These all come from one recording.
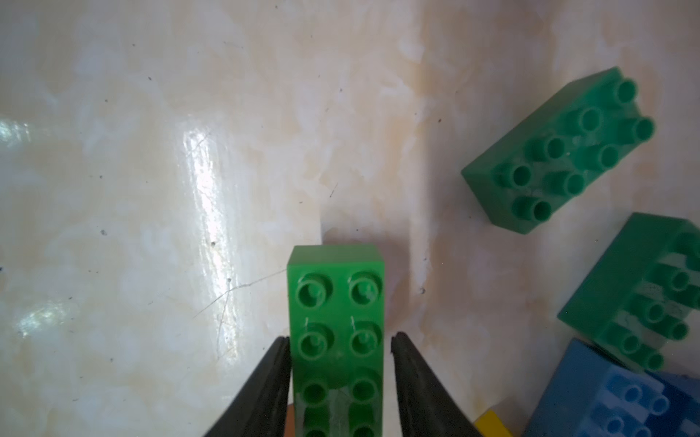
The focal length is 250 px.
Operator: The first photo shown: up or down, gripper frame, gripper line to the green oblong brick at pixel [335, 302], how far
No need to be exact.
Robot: up: 1 inch
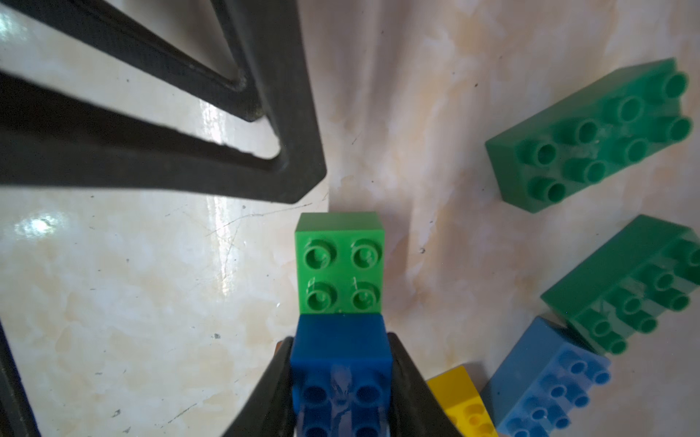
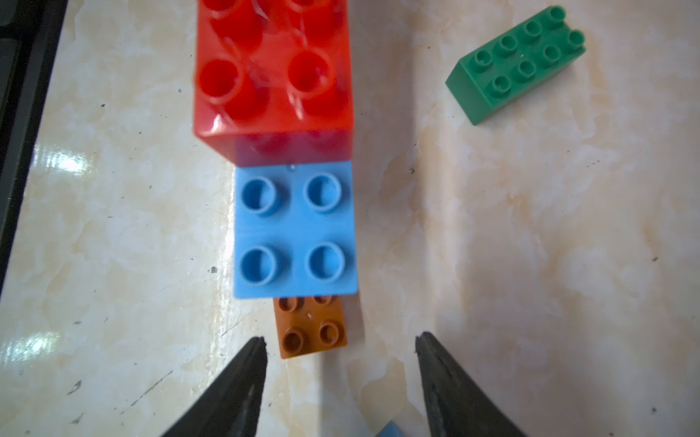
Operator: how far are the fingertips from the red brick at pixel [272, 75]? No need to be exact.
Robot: ~4 inches
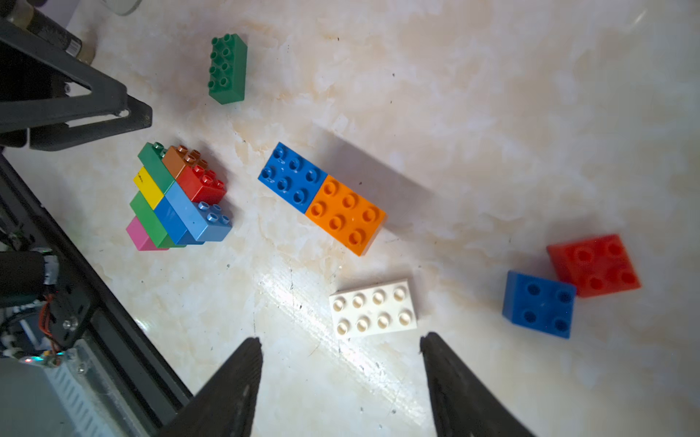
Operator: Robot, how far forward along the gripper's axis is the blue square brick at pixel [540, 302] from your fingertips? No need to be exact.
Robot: ~2 inches
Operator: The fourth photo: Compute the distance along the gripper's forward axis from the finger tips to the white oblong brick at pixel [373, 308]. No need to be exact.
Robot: ~3 inches
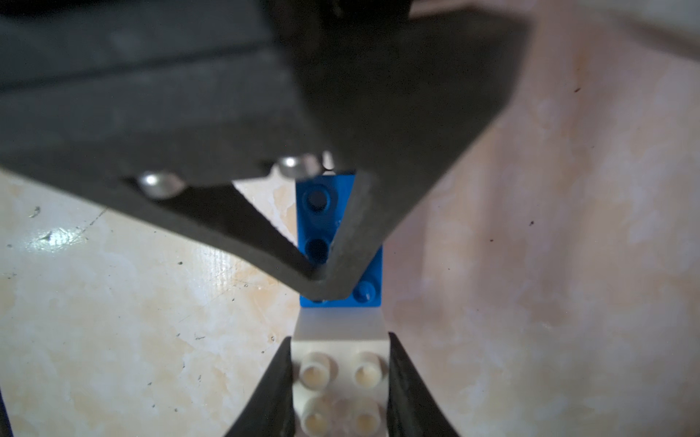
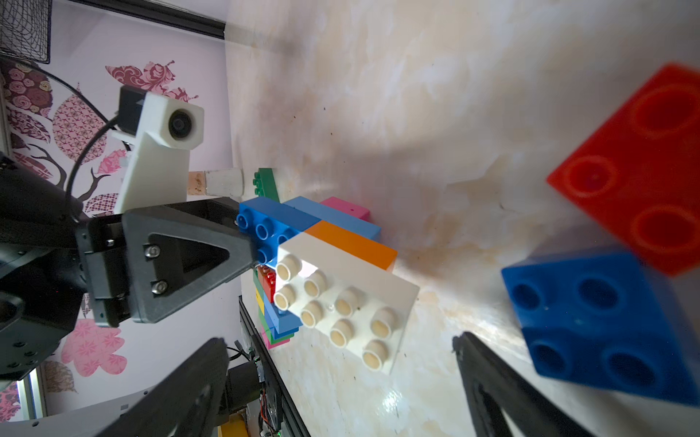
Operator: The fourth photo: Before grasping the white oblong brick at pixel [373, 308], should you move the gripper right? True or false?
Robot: true
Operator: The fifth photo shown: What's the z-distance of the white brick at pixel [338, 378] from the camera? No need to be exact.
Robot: ~3 inches
